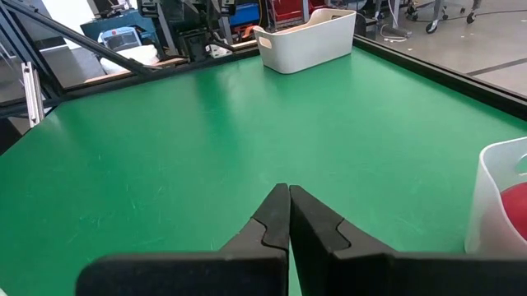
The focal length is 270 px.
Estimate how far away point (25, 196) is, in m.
0.344
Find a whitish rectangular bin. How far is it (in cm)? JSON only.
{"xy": [295, 48], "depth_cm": 51.1}
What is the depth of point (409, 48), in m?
2.625
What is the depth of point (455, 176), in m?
0.252
